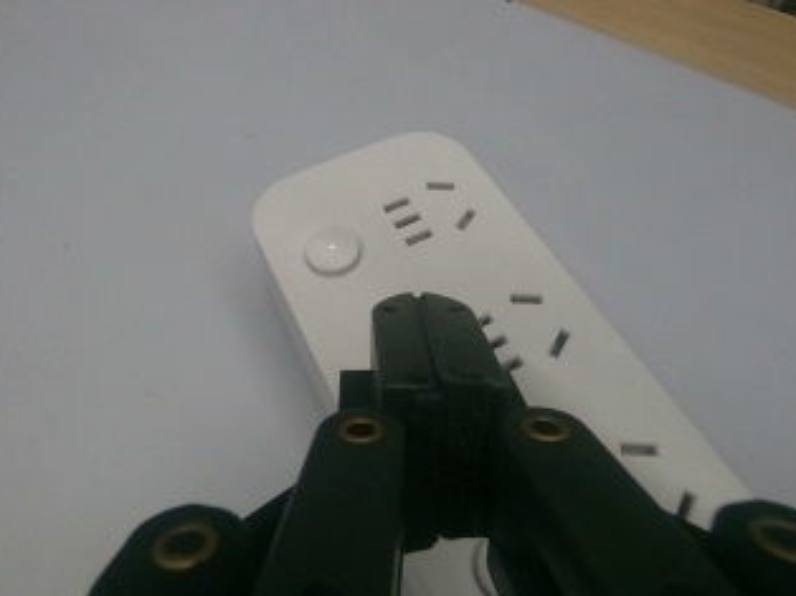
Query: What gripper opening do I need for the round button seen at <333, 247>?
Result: 0.015 metres
